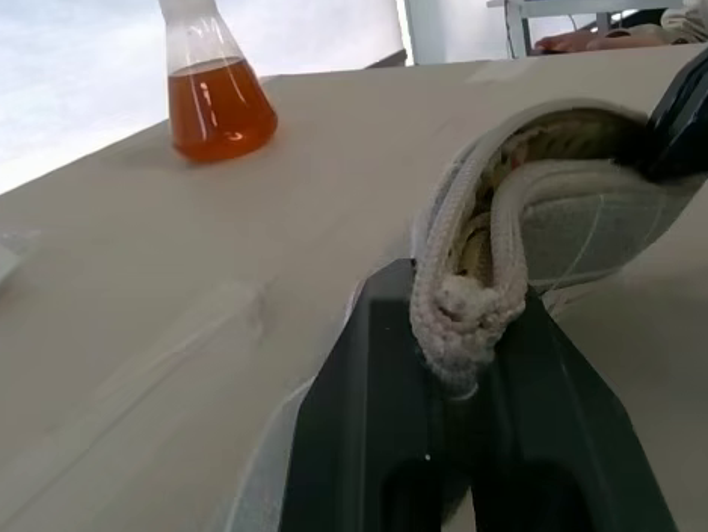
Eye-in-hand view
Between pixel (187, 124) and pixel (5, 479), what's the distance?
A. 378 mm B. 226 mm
A
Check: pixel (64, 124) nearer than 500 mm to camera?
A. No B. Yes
A
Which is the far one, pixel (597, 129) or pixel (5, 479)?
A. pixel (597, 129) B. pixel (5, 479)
B
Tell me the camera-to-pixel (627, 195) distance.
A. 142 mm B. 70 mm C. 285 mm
A
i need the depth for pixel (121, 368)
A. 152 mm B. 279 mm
B
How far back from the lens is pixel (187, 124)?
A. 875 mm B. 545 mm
B
